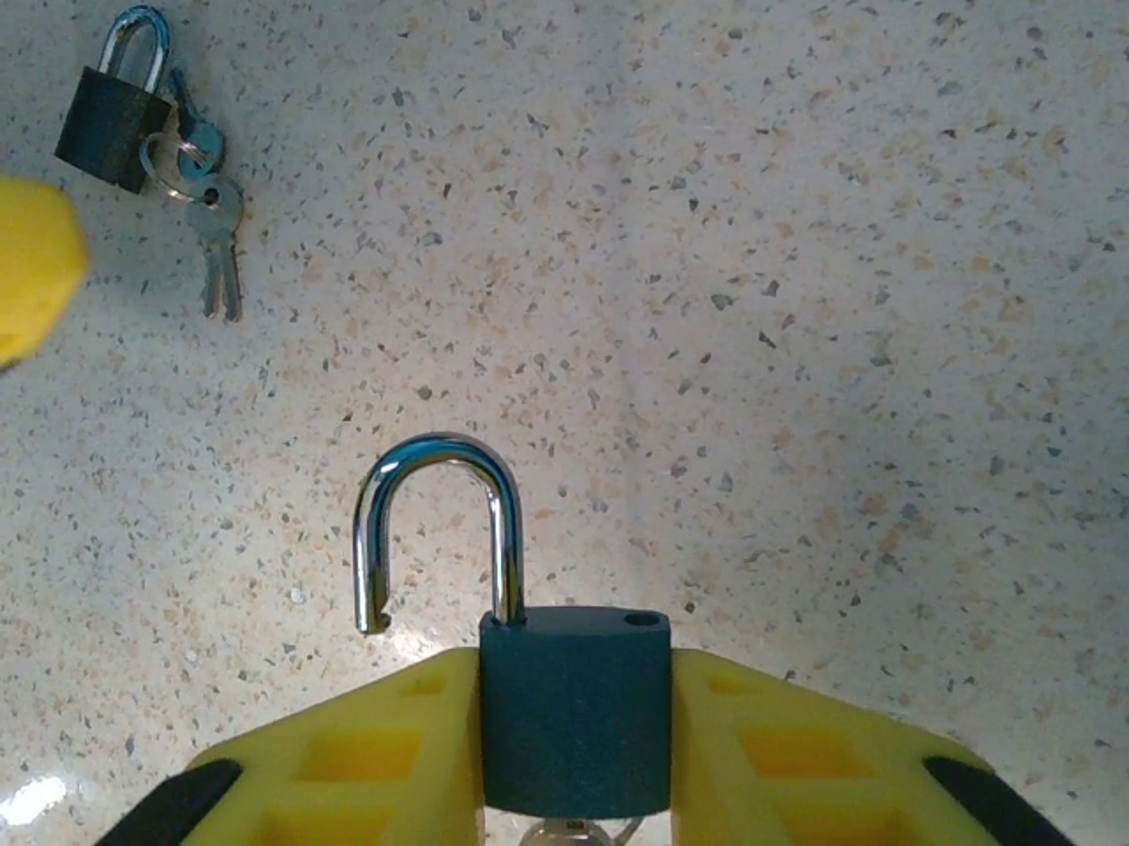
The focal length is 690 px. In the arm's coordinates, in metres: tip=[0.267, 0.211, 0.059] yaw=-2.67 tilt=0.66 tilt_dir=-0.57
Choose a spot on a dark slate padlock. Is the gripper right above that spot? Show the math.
Dark slate padlock: at (575, 723)
Spot straight below the gripper: (577, 686)
Offset right in the image ≈ 0.004 m
Offset up in the image ≈ -0.002 m
Image right, in the arm's axes = (cos(yaw), sin(yaw)) = (cos(-2.67), sin(-2.67)) = (-0.891, -0.454)
Image up, in the arm's axes = (-sin(yaw), cos(yaw)) = (0.454, -0.891)
Move = offset right × image right + offset up × image up = 0.004 × (-0.891, -0.454) + (-0.002) × (0.454, -0.891) = (-0.004, 0.000) m
New position = tip + move = (0.267, 0.211) + (-0.004, 0.000) = (0.263, 0.211) m
Distance to move = √((-0.004)² + 0.000²) = 0.004 m
Lined up (within 0.02 m)? 0.004 < 0.02, so yes
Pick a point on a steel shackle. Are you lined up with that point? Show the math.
Steel shackle: at (507, 547)
Spot straight below the gripper: (577, 686)
Offset right in the image ≈ -0.004 m
Offset up in the image ≈ 0.019 m
Image right, in the arm's axes = (cos(yaw), sin(yaw)) = (cos(-2.67), sin(-2.67)) = (-0.891, -0.454)
Image up, in the arm's axes = (-sin(yaw), cos(yaw)) = (0.454, -0.891)
Move = offset right × image right + offset up × image up = -0.004 × (-0.891, -0.454) + 0.019 × (0.454, -0.891) = (0.012, -0.015) m
New position = tip + move = (0.267, 0.211) + (0.012, -0.015) = (0.279, 0.196) m
Distance to move = √(0.012² + (-0.015)²) = 0.019 m
Lined up (within 0.02 m)? 0.019 < 0.02, so yes
